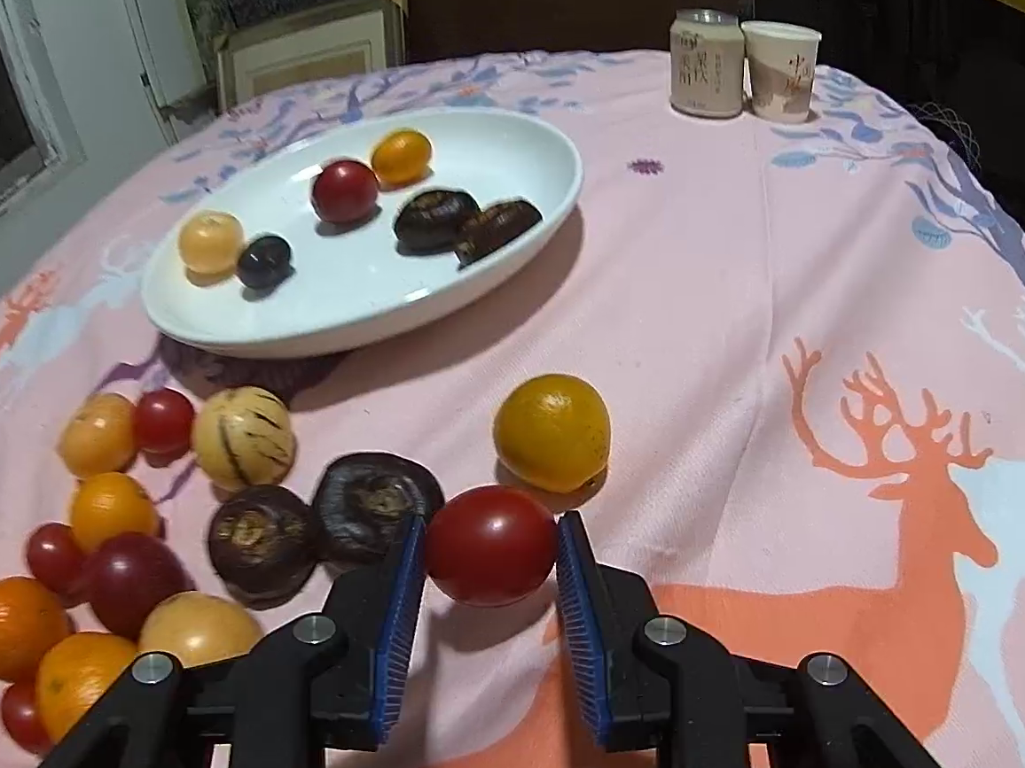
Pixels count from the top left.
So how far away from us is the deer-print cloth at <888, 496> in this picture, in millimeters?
149
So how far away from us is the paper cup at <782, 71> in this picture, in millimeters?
348
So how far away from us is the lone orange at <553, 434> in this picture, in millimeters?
159
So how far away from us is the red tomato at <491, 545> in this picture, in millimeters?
117
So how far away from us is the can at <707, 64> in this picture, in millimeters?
361
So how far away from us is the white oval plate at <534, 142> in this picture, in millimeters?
310
